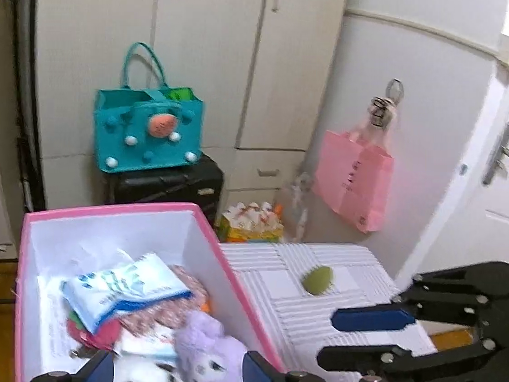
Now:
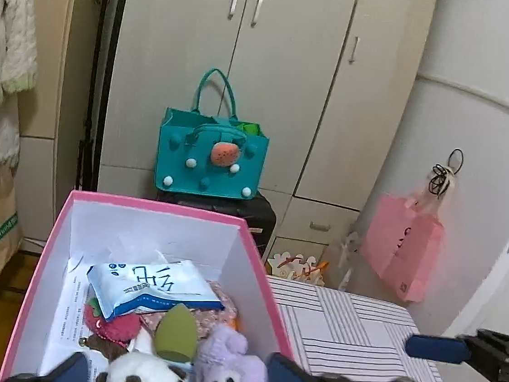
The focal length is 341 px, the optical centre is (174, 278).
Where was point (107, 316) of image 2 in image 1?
[90, 328]
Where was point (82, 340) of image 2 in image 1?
[72, 352]
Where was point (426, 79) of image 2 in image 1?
[354, 14]
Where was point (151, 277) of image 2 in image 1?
[121, 281]
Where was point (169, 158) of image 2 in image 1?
[108, 141]
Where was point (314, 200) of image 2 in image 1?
[258, 148]
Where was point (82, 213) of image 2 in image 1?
[41, 232]
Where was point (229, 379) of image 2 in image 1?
[212, 362]
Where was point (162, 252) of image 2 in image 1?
[125, 250]
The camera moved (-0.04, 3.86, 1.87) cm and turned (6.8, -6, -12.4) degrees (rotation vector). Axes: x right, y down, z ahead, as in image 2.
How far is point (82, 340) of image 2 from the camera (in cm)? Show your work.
In image 1: (72, 352)
Lens distortion: too large to triangulate
Depth by eye ≈ 34.0 cm
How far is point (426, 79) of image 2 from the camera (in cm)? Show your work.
In image 1: (354, 14)
Lens distortion: too large to triangulate
Depth by eye ≈ 83.7 cm
